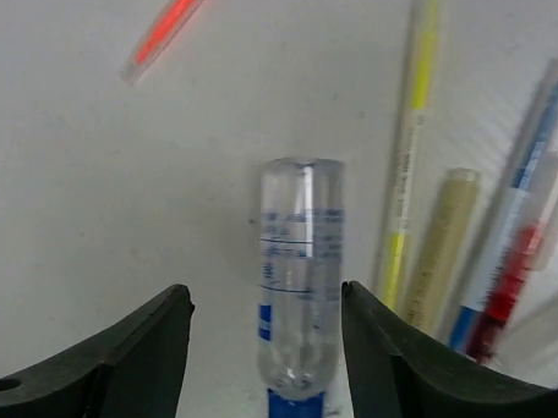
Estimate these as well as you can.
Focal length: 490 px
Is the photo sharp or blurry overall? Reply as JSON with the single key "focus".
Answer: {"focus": "blurry"}
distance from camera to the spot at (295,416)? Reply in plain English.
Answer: The camera is 18.0 cm from the spot at (295,416).
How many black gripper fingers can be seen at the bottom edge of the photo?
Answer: There are two black gripper fingers.
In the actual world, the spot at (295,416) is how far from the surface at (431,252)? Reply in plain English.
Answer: Somewhere around 8.2 cm.
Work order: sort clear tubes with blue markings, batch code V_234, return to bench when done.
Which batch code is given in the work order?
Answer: V_234
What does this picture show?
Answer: A gripper with black fingers is positioned around a clear cylindrical object with blue markings on a pale surface, with several thin, colourful stick-like objects nearby.
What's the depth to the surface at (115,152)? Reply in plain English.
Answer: It's about 21.5 cm away.
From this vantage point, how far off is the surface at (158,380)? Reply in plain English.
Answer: Approximately 10.7 cm.
